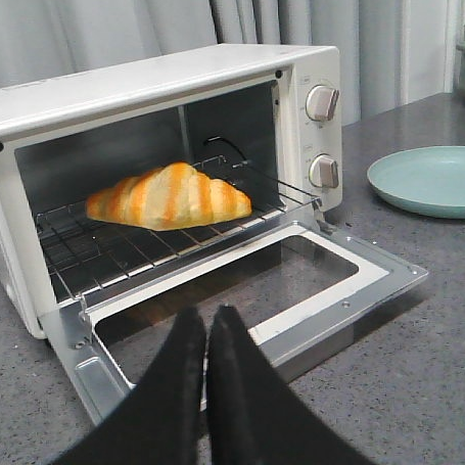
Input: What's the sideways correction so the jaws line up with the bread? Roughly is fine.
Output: Left: 2 cm
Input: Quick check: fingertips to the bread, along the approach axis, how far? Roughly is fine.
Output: 31 cm
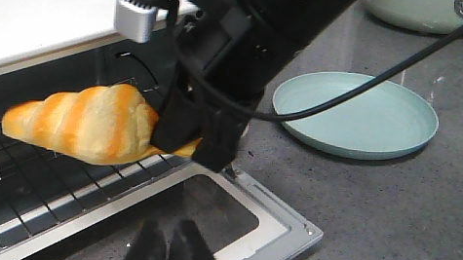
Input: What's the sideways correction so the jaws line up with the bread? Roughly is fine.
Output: Left: 4 cm
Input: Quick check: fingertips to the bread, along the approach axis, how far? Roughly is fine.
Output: 22 cm
